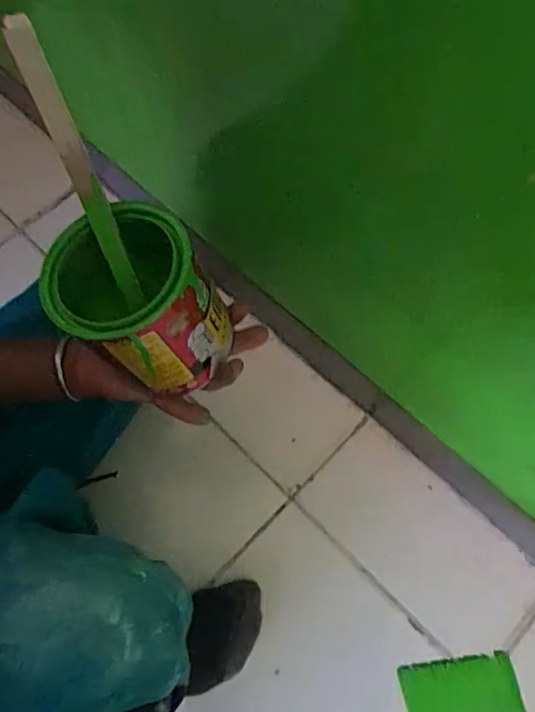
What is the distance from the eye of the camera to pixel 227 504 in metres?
0.980

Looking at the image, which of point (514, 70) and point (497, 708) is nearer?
point (497, 708)

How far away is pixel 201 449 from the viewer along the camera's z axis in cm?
99.7

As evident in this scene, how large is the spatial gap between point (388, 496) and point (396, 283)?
32.1 cm

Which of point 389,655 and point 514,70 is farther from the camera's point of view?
point 389,655

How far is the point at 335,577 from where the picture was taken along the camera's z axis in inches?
27.18

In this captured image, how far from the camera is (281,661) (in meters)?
0.662

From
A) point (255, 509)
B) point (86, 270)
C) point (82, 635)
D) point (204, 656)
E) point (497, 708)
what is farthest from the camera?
point (255, 509)

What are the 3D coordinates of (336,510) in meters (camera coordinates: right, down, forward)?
(0.090, 0.201, 0.720)

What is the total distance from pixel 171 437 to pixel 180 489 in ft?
0.311

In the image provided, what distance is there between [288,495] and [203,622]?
182 millimetres

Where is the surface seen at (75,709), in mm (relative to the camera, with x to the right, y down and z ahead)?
(-82, 152, 237)

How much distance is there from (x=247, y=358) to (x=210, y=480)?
295 millimetres

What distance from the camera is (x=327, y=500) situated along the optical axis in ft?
2.372

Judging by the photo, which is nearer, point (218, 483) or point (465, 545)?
point (465, 545)

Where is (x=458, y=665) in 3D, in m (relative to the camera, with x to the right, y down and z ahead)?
(0.131, 0.213, 0.380)

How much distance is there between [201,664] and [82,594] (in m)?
0.443

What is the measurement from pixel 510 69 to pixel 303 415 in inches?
18.44

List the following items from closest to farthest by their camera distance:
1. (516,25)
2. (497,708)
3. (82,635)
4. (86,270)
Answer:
(82,635) → (497,708) → (86,270) → (516,25)

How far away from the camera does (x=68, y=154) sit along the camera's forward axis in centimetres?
37.3

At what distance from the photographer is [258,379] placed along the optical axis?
79.5 centimetres

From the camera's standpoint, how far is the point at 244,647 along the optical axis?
0.638 meters

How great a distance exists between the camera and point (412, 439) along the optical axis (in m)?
0.750
